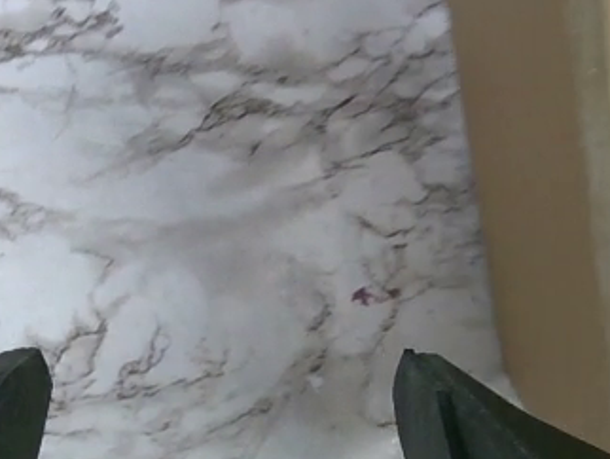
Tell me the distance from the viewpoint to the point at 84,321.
about 12 in
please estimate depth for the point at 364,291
about 14 in
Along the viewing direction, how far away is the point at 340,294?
about 14 in
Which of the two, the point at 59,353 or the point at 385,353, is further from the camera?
the point at 385,353
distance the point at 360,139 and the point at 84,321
about 6 in
